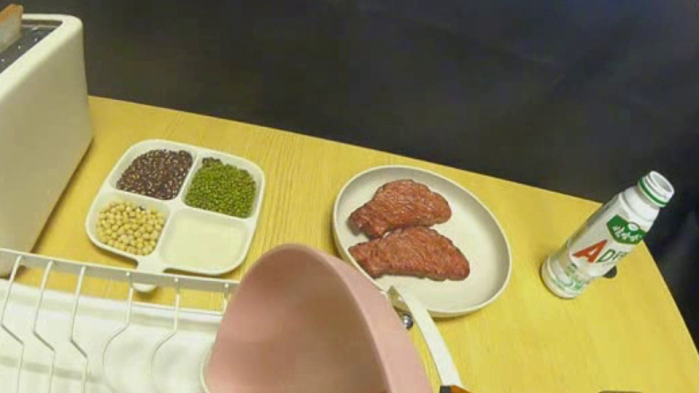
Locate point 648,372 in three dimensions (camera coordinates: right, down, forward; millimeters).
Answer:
(345, 239, 394)

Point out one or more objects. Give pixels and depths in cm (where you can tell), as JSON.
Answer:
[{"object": "dish rack", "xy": [23, 377]}, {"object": "pink plate", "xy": [300, 363], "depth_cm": 21.8}, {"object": "bottle", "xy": [607, 235], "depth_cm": 39.1}]

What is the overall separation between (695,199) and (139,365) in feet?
3.14

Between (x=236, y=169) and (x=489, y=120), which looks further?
(x=489, y=120)

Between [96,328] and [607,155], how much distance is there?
710 mm

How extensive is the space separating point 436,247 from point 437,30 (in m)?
0.28

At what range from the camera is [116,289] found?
32.0 centimetres

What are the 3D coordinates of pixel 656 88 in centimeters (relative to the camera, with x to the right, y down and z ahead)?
(43.3, -19.0, 51.0)

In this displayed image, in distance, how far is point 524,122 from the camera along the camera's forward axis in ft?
1.87

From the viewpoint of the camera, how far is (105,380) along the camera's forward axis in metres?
0.26

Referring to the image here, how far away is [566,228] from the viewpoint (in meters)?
0.58

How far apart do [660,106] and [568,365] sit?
46.2 cm

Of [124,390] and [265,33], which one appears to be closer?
[124,390]

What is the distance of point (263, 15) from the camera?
0.45 meters

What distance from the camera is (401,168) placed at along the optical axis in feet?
1.67

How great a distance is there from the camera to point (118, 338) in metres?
0.28

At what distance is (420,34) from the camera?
477 millimetres

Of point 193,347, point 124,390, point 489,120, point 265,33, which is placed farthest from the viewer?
point 489,120
